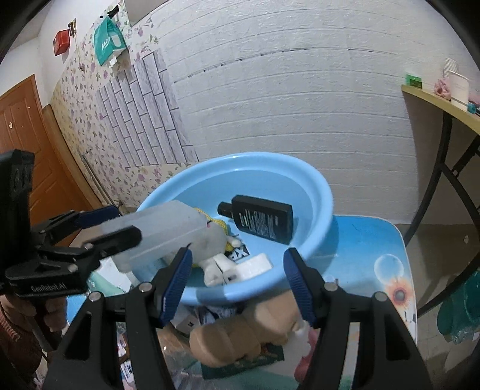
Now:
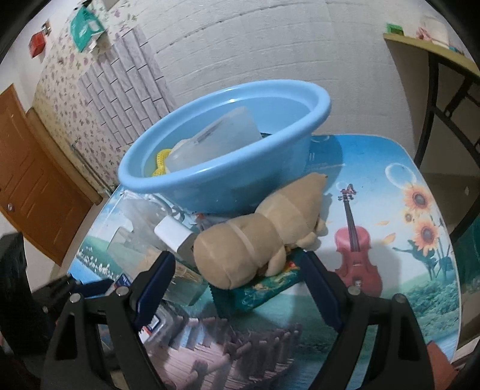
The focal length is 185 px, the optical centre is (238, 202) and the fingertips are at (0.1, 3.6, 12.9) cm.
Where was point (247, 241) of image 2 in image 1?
[230, 345]
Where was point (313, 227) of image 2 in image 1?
[287, 332]
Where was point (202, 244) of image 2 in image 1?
[197, 340]
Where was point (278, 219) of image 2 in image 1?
[258, 328]
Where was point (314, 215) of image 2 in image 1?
[290, 324]
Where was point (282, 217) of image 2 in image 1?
[262, 327]
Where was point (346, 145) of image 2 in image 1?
[345, 229]
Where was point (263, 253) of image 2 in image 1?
[242, 352]
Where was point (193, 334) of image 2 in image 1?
[183, 384]
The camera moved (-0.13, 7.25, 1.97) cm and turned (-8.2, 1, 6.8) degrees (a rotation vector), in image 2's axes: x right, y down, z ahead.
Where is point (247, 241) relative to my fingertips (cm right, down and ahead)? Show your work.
Same point in image 1: (230, 345)
Lens distortion: too large to triangulate
Depth ≈ 11.1 cm
Right of the camera = (x - centre x) · depth / focal length = (247 - 238) · 11.1 / 185 = 0.5 cm
Down from the camera = (y - centre y) · depth / focal length = (241 - 202) · 11.1 / 185 = 2.3 cm
Offset = (right, down, depth) - fingertips = (0.5, 2.3, 11.1) - (0.1, 3.6, 12.9) = (0.4, -1.3, -1.8) cm
Between the fingers? maybe
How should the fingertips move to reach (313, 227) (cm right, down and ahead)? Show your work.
Same point in image 1: (287, 332)
Lens distortion: too large to triangulate
Depth ≈ 12.9 cm
Right of the camera ≈ 5.6 cm
Down from the camera ≈ 1.9 cm
Offset = (right, down, depth) - fingertips = (5.6, 1.9, 12.9) - (0.1, 3.6, 12.9) = (5.5, -1.7, 0.0) cm
Between the fingers? no
